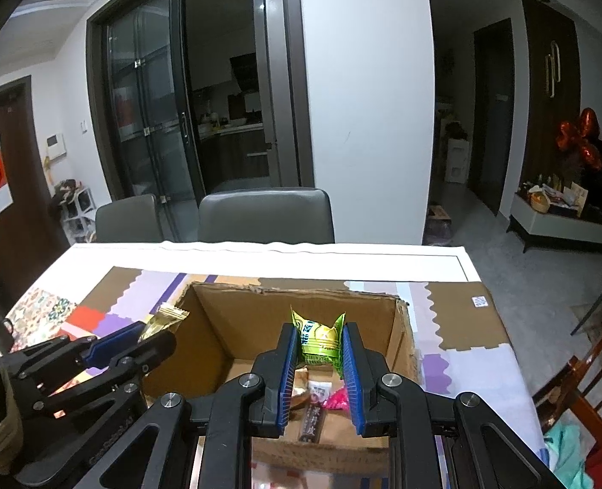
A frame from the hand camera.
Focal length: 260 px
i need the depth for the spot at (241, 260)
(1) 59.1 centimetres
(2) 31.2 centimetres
1
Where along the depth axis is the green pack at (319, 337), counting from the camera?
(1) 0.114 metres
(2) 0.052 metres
1
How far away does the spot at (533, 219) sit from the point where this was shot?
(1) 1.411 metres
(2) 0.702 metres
1
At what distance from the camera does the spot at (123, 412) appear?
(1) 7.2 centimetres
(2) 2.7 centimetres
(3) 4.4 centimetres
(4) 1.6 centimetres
1
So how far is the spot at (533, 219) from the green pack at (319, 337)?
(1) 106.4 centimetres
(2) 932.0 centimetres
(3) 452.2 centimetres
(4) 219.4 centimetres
4
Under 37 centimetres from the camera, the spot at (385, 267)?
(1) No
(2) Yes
1
